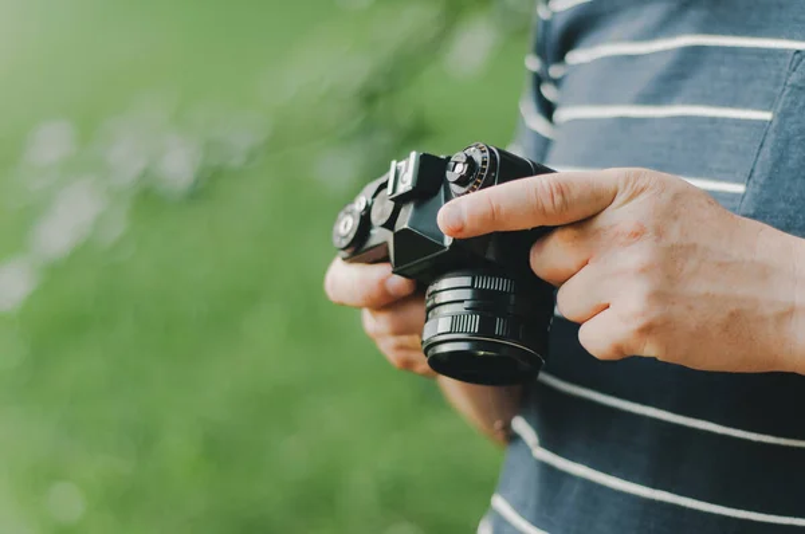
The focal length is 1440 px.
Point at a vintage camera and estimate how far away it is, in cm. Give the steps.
Location: (456, 271)
Opposite edges: (395, 161), (526, 379)
Size in the image = √((526 − 395)² + (379 − 161)²) = 254 px
Physical size ≈ 12.6 cm
Distance = focal length × physical size / size in the image = 1440 × 12.6 / 254 = 71.4 cm
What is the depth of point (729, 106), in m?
0.705
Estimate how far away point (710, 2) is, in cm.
72.4
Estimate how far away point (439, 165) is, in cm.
73.3
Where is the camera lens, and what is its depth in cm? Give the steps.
Location: (485, 328)
Opposite edges: (427, 310), (546, 345)
Size in the image = √((546 − 427)² + (345 − 310)²) = 124 px
Physical size ≈ 6.1 cm
Distance = focal length × physical size / size in the image = 1440 × 6.1 / 124 = 70.8 cm
